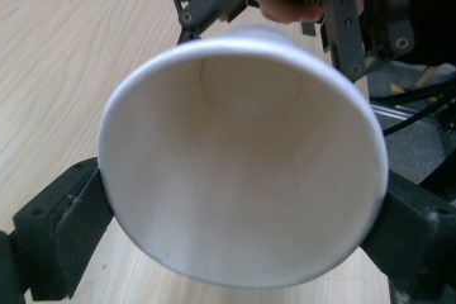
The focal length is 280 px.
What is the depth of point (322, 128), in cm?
9.9
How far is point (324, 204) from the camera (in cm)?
9.0
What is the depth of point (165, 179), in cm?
10.3
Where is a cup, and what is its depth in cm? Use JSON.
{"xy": [245, 157], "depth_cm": 13.0}
